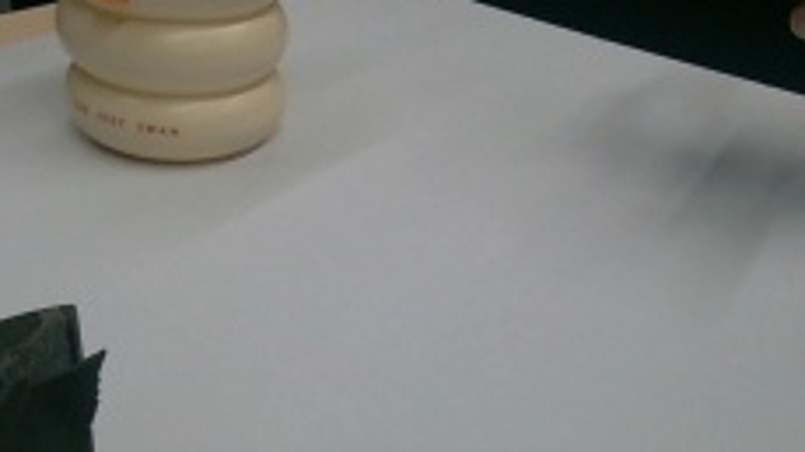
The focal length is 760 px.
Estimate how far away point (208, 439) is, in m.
0.221
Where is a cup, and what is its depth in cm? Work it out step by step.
Location: (173, 22)
Edge pixels: (57, 26), (288, 26)
Size in the image = 288 − 57 = 231 px
Physical size ≈ 9.8 cm
Distance from the camera = focal length × physical size / size in the image = 760 × 9.8 / 231 = 32.2 cm
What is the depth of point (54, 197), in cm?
31.3
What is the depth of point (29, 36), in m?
0.450
